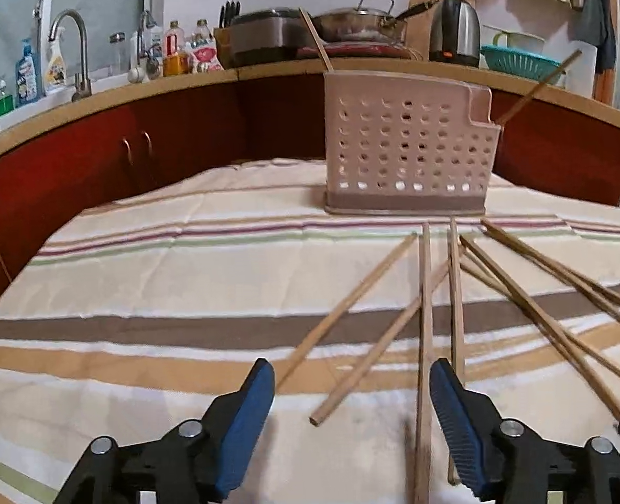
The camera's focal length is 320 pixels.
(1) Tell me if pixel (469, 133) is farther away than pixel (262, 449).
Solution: Yes
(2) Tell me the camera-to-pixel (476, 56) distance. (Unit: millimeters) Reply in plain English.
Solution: Pixel (476, 56) has a depth from the camera of 688 millimeters.
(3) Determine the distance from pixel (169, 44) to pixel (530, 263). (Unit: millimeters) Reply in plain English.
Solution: Taking depth into account, pixel (169, 44) and pixel (530, 263) are 1344 millimeters apart.
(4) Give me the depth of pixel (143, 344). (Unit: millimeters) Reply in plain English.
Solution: The estimated depth of pixel (143, 344) from the camera is 189 millimeters.
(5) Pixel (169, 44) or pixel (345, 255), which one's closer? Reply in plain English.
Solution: Measured from the camera, the closer of pixel (345, 255) and pixel (169, 44) is pixel (345, 255).
